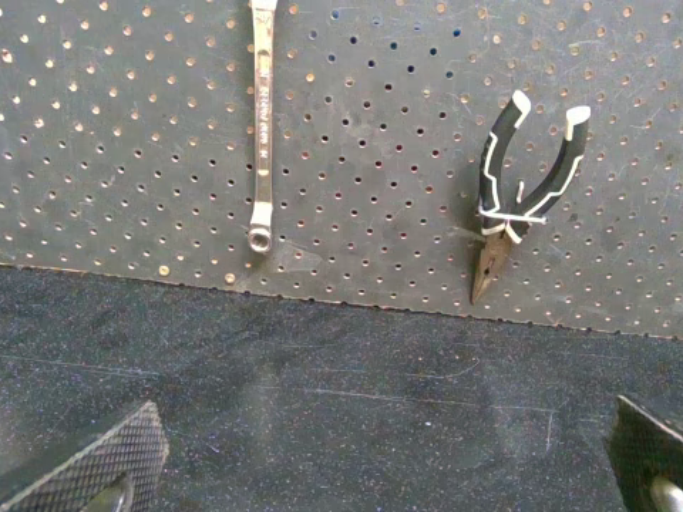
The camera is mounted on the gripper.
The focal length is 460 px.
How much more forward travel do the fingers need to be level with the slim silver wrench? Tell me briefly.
23.7cm.
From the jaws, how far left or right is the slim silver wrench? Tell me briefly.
Looks like 9.4cm left.
